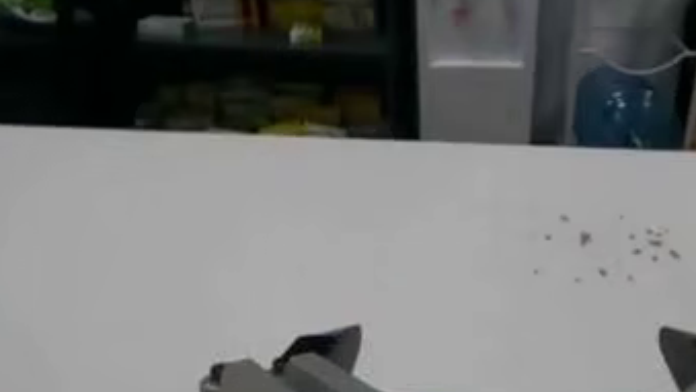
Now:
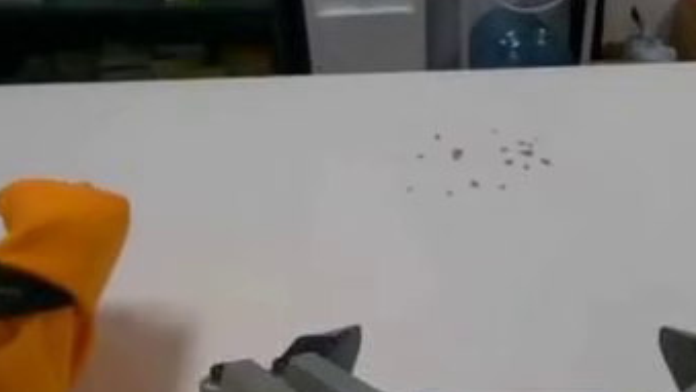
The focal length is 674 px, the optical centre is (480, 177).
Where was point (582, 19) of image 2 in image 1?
[691, 84]
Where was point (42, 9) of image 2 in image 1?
[181, 44]
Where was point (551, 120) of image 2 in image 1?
[676, 206]
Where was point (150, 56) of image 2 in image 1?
[270, 92]
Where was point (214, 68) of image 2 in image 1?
[327, 108]
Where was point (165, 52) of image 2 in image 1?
[283, 89]
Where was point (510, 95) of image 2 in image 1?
[634, 176]
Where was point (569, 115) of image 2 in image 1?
[695, 203]
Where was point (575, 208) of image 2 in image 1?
out of view
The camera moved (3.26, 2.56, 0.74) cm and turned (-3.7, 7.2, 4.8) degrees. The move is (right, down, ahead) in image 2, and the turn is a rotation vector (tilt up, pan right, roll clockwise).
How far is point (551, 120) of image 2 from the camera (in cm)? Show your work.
Same point in image 1: (676, 206)
Lens distortion: small
Corrected for the turn = (676, 206) rotated by (3.7, -7.2, -4.8) degrees = (587, 150)
Disparity in x = 587 - 551 = 36 px
Pixels from centre = 587 - 480 = 107 px
Depth = (focal length · move right - pixels from centre · move ahead) / disparity = (674 · 3.26 - 107 · 0.74) / 36 = (2197.24 - 79.18) / 36 = 2118.06 / 36 = 58.8 cm
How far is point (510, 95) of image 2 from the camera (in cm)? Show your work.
Same point in image 1: (634, 176)
Lens distortion: small
Corrected for the turn = (634, 176) rotated by (3.7, -7.2, -4.8) degrees = (545, 124)
Disparity in x = 545 - 510 = 35 px
Pixels from centre = 545 - 480 = 65 px
Depth = (focal length · move right - pixels from centre · move ahead) / disparity = (674 · 3.26 - 65 · 0.74) / 35 = (2197.24 - 48.1) / 35 = 2149.14 / 35 = 61.4 cm
